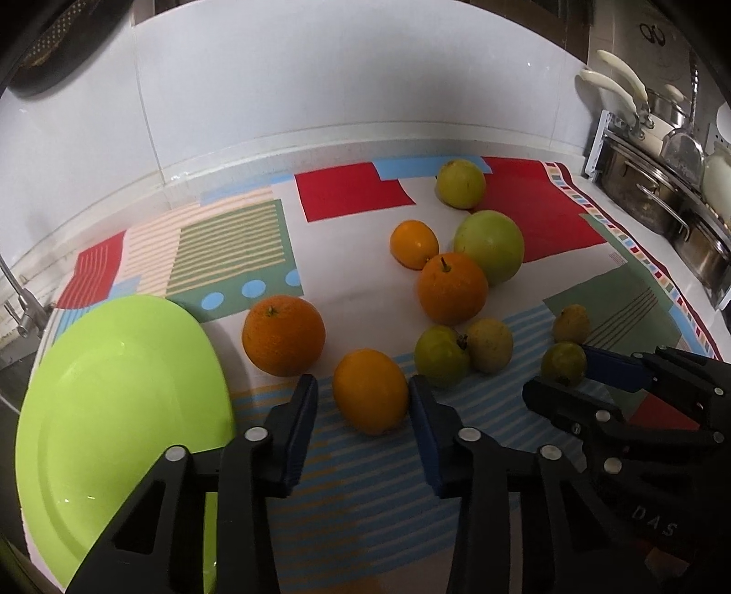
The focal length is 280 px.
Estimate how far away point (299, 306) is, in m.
0.131
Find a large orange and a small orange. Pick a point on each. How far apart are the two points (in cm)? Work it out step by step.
Large orange: pixel (283, 335), depth ≈ 12.2 cm
Small orange: pixel (370, 391), depth ≈ 10.7 cm
Offset in the image plane ≈ 4.4 cm
Depth offset = 12.2 − 10.7 = 1.5 cm
Distance = √(offset in the image plane² + depth offset²) = √(4.4² + 1.5²) = 4.6 cm
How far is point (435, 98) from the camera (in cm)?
26.5
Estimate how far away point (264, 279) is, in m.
0.187
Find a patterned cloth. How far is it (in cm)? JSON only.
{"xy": [346, 237], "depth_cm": 21.8}
